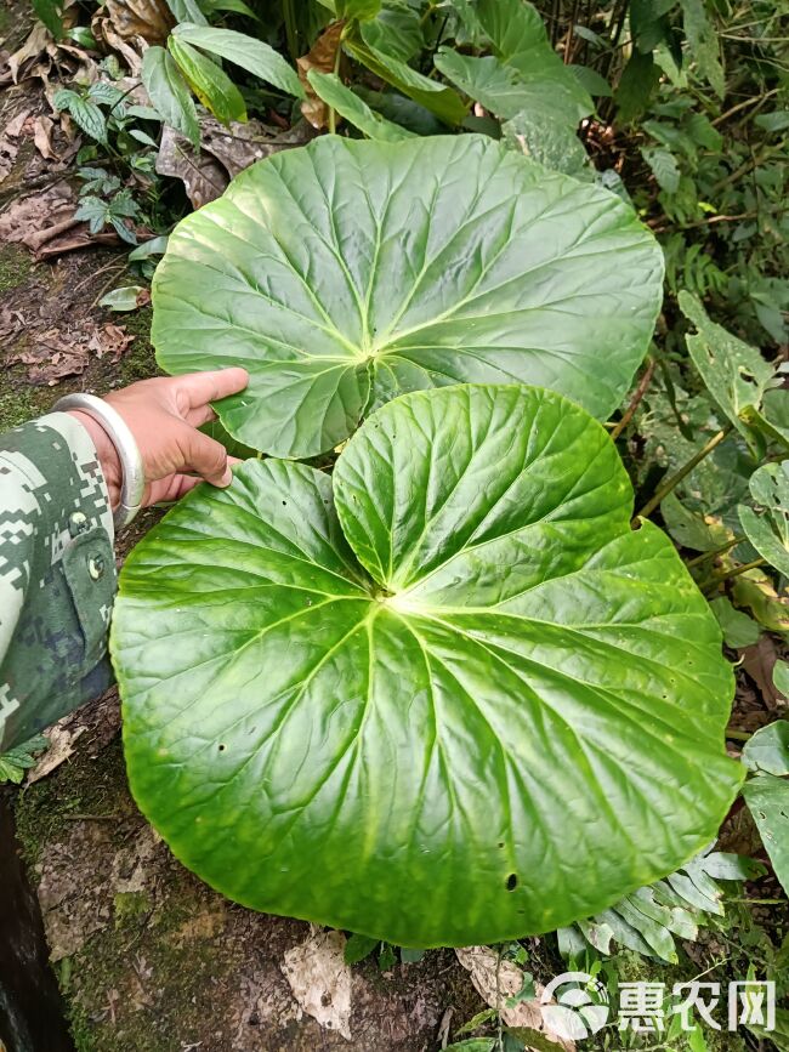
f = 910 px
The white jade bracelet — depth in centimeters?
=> 50.4 centimetres
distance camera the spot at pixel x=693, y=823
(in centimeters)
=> 46.4 centimetres
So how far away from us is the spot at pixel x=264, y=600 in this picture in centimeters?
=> 49.2 centimetres
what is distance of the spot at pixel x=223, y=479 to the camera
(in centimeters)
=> 53.1 centimetres
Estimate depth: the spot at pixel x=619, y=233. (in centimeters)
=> 63.6 centimetres
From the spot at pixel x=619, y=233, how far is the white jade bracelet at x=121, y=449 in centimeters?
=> 37.2 centimetres
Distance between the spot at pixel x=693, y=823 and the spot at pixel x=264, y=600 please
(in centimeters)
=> 25.0 centimetres
